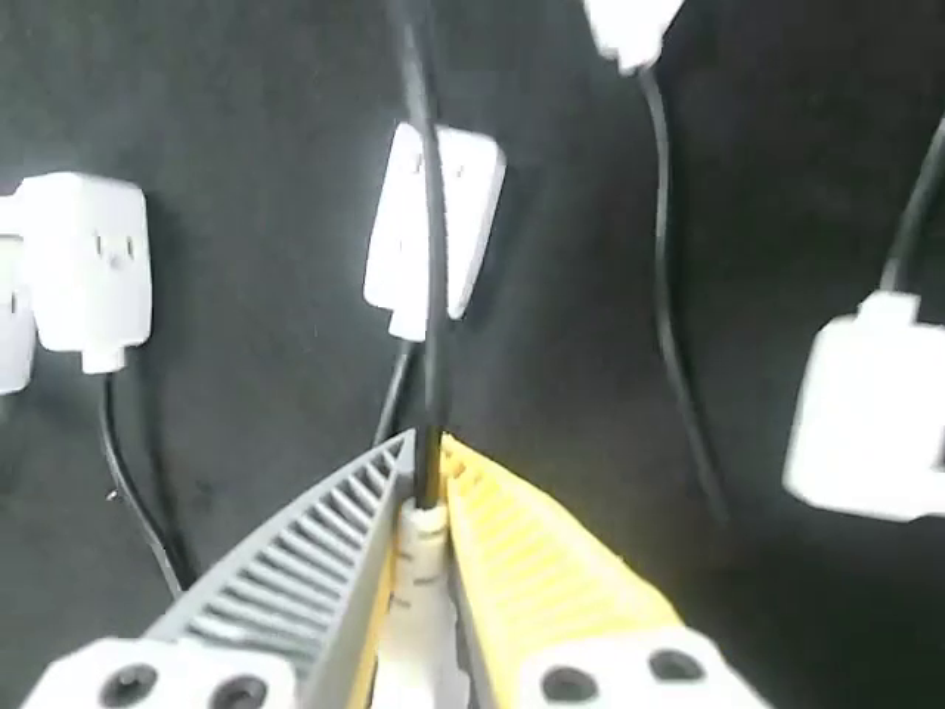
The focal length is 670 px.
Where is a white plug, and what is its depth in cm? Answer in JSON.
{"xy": [864, 457], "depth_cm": 17.7}
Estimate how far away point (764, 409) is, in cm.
20.1
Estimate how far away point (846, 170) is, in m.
0.19
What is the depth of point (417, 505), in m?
0.12
